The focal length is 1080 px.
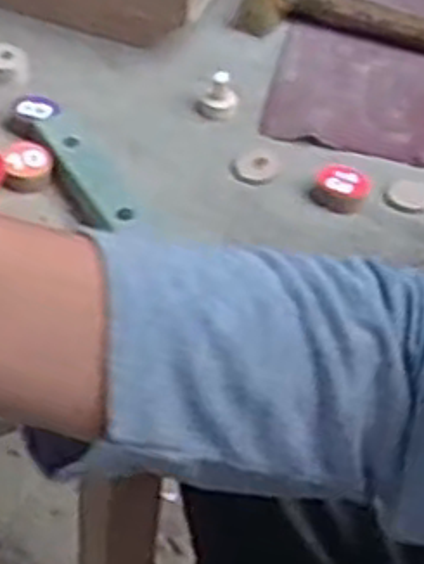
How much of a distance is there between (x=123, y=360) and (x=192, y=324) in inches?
1.02

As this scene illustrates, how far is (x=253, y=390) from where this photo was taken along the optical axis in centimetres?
35.2

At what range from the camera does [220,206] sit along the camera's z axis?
552 millimetres

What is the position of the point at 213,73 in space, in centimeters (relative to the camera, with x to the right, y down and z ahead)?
(0.1, -12.1, 62.6)

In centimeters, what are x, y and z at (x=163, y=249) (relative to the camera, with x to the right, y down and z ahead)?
(-1.6, -1.0, 35.0)

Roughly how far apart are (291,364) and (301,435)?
0.026 meters

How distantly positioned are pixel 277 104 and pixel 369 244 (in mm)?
113

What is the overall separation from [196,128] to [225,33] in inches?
3.75

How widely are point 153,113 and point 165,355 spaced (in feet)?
0.942

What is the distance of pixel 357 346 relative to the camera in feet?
1.195

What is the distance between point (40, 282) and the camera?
1.050 feet

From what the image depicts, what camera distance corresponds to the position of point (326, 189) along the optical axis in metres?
0.550

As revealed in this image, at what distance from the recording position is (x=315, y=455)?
1.205 ft

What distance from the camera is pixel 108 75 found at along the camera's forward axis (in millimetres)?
621

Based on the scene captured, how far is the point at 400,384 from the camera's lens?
0.367 metres

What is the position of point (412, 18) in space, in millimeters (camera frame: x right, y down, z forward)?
(122, -161, 661)

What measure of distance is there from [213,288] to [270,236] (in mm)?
196

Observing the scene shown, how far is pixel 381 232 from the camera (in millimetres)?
549
